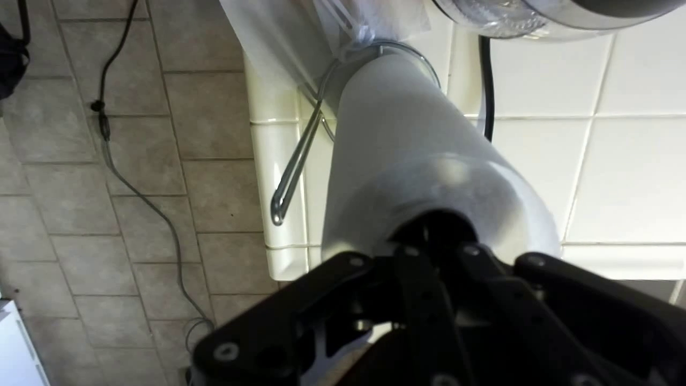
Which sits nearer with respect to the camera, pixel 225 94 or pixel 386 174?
pixel 386 174

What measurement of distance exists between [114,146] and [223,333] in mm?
1578

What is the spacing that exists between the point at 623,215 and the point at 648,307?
1.394ft

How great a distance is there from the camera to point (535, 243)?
156mm

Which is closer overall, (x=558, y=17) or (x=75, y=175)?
(x=558, y=17)

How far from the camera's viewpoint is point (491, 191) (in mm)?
149

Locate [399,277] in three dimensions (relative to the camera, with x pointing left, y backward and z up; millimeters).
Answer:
(-15, -108, -23)

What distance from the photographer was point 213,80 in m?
1.31

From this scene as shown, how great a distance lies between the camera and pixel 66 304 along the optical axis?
1.75m

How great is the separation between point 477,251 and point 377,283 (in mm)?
35

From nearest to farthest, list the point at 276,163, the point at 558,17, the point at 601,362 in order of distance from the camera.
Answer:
the point at 601,362 < the point at 558,17 < the point at 276,163

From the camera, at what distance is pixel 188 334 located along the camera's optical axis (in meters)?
1.78

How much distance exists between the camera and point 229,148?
4.618 feet

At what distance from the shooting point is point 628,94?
0.39m

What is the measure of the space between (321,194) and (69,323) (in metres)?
1.91

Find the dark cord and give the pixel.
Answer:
(486, 91)

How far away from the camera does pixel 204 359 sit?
3.22 inches

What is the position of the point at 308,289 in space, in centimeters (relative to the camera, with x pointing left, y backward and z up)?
(1.0, -10.7, -2.6)
